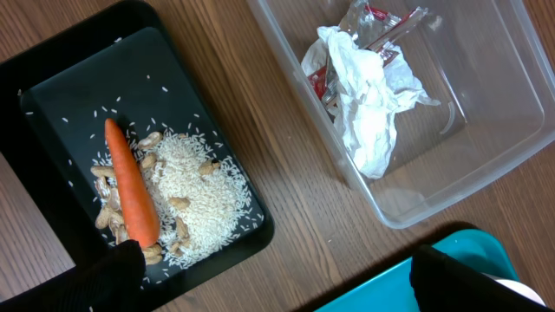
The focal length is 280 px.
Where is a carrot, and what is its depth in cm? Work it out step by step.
Pixel: (137, 206)
Opposite edges: (112, 120), (149, 246)
Size in pixels = √((149 − 112)² + (246 − 120)²) = 131 px
Actual size ≈ 13.5 cm
Depth = focal length × actual size / size in pixels = 280 × 13.5 / 131 = 28.9 cm
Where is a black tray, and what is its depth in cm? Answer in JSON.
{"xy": [66, 78], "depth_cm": 29.1}
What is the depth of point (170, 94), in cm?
30.0
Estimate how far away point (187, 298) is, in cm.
31.8
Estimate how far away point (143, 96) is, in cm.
29.8
